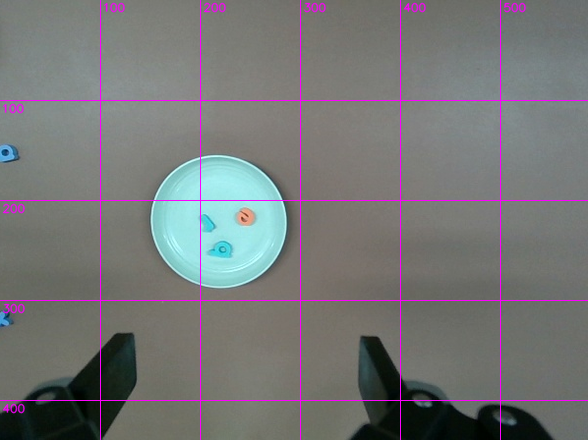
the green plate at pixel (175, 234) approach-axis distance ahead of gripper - 42 centimeters
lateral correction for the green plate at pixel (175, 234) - Left
